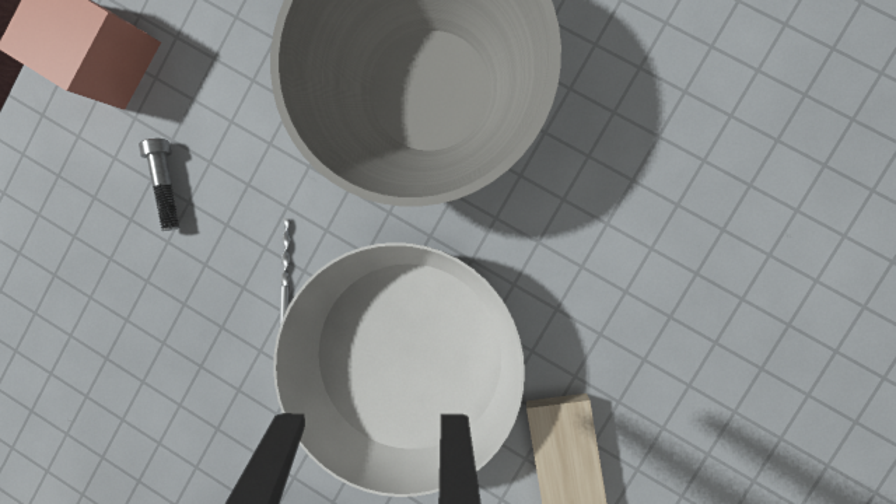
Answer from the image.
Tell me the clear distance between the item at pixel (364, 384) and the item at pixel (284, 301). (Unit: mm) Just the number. 13
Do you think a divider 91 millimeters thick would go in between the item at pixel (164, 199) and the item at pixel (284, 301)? no
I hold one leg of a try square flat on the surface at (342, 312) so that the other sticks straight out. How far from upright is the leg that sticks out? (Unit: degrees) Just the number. 0
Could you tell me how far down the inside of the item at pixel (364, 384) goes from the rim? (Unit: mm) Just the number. 26
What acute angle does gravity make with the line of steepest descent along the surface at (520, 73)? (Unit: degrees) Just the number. 29
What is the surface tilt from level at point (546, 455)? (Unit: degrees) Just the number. 0
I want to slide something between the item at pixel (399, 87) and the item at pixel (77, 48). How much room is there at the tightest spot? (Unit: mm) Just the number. 75
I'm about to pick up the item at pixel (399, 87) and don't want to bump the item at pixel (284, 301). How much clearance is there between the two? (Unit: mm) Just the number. 48
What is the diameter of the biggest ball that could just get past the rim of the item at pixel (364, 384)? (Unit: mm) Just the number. 94
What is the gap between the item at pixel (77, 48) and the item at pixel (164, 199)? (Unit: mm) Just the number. 21
